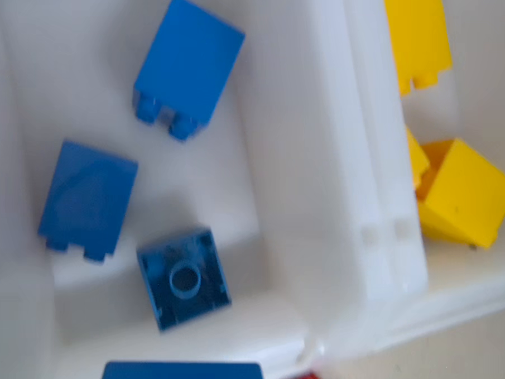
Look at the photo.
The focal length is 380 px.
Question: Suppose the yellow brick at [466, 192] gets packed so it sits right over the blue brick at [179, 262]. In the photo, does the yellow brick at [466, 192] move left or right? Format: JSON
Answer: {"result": "left"}

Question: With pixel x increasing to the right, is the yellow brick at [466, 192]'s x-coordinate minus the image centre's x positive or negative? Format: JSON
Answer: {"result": "positive"}

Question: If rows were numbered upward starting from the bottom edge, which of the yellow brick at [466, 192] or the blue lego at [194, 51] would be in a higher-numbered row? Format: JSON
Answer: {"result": "the blue lego"}

